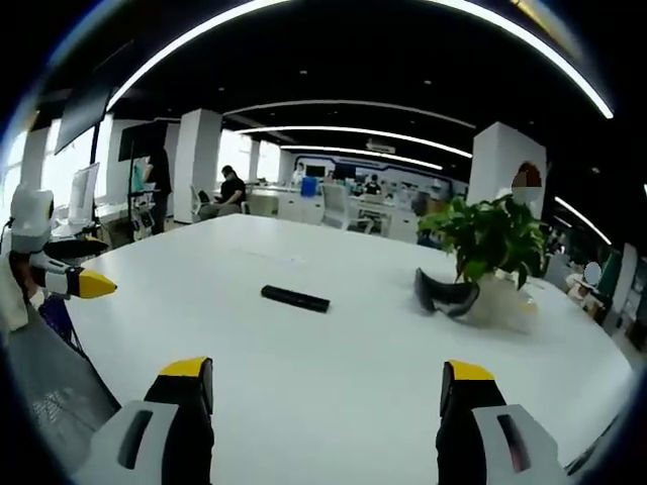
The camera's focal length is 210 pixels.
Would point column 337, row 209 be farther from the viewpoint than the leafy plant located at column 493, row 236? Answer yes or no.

yes

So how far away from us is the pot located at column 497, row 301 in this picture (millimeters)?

384

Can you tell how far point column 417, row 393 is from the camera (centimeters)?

23.7

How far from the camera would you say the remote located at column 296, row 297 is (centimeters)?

43.7

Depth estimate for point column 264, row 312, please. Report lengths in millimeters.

388

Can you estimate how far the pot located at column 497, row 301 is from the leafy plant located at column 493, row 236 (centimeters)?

15.8

